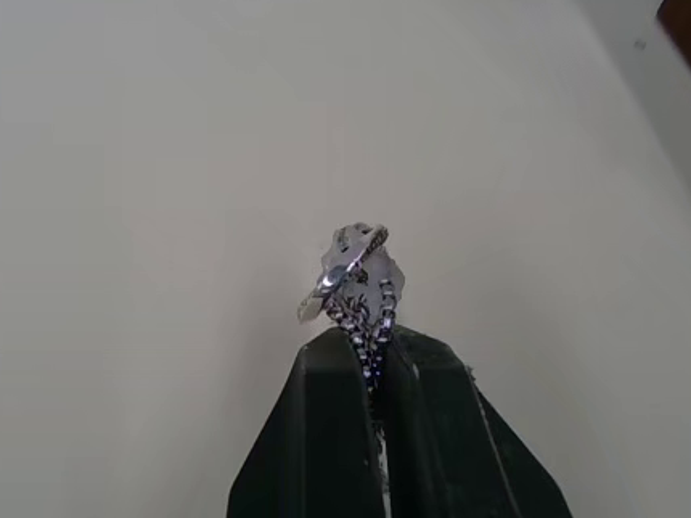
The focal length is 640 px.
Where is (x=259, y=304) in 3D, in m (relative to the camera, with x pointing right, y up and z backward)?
(-0.019, -0.010, -0.140)

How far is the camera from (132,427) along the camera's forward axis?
0.400 ft

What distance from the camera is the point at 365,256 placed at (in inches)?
4.00

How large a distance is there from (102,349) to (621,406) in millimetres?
109

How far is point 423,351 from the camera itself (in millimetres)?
83

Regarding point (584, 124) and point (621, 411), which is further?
point (584, 124)

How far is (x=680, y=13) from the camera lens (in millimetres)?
185

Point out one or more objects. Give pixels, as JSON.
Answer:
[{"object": "thin silver chain", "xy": [351, 266]}]

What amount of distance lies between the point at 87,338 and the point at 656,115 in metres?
0.16

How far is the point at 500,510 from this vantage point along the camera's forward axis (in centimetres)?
6.1

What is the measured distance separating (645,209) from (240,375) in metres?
0.11

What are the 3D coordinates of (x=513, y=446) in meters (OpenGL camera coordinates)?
(0.019, -0.021, -0.070)

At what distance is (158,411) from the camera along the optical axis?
12.4cm

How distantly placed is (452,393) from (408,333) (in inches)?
0.69

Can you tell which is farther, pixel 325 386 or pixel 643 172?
pixel 643 172

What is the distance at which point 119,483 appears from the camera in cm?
11.5

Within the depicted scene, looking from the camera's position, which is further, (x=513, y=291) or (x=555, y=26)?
(x=555, y=26)

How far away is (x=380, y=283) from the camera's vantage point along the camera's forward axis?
99mm
